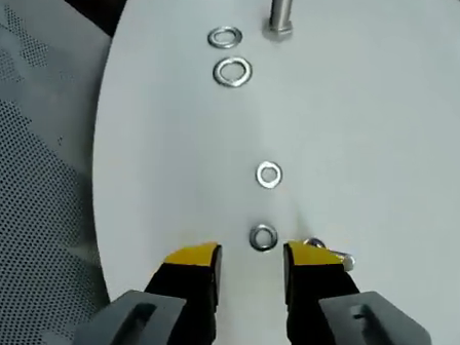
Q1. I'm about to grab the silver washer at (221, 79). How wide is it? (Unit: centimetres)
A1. 3.4 cm

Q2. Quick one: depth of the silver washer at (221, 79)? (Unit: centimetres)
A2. 18.5 cm

